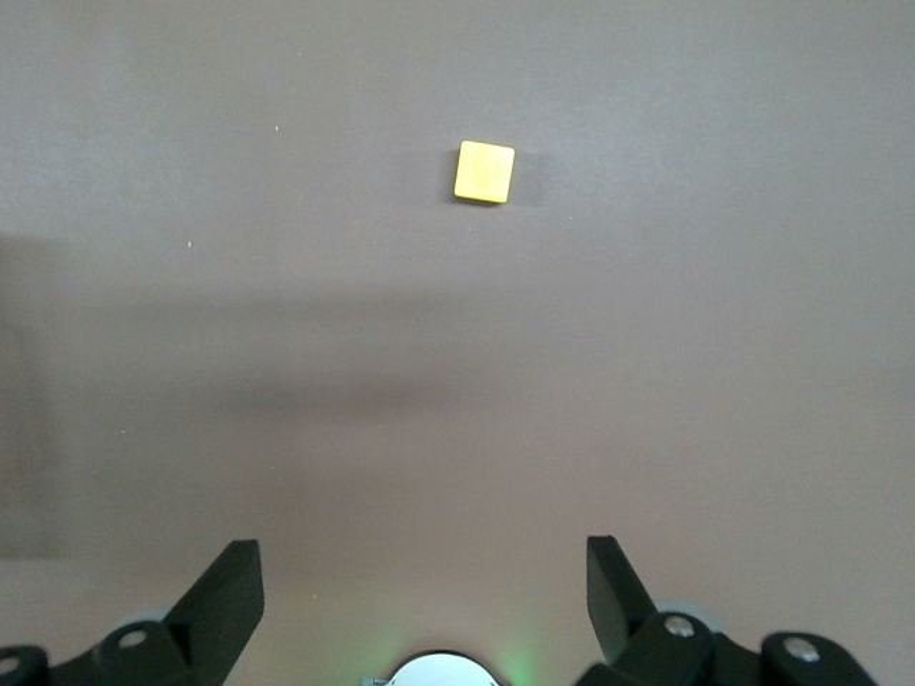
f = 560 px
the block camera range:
518 millimetres
